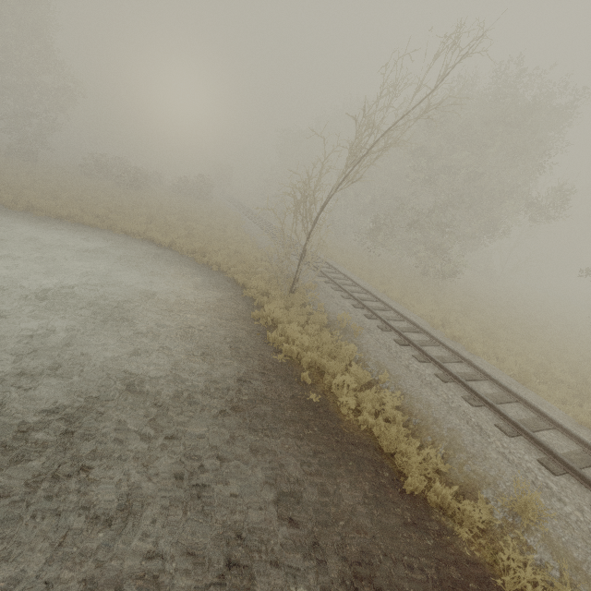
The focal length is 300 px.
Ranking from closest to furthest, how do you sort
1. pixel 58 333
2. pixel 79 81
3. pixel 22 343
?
pixel 22 343
pixel 58 333
pixel 79 81

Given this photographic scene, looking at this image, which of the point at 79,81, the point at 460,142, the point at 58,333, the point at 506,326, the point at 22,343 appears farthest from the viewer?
the point at 79,81

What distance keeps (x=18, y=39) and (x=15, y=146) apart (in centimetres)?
997

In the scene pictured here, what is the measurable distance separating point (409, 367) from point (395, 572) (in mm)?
5536

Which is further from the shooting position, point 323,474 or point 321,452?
point 321,452

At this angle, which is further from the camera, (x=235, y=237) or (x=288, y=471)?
(x=235, y=237)

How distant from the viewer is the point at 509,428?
23.7 feet

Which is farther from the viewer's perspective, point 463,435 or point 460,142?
point 460,142

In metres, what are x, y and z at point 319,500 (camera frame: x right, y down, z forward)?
(0.43, 3.60, 5.21)

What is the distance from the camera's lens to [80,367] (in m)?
6.77

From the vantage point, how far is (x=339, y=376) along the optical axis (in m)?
7.87

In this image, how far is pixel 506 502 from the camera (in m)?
5.52

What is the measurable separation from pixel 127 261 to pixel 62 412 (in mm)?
9276

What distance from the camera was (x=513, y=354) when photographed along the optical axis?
502 inches

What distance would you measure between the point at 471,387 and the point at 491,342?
20.8 ft

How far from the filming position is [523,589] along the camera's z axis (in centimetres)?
462

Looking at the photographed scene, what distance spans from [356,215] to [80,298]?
1049 inches

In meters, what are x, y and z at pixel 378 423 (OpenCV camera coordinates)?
(1.99, 3.08, 7.11)

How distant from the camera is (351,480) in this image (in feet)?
18.7

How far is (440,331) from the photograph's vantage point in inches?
525

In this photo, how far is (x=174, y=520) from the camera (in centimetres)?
440

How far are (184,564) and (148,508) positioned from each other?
3.21 feet
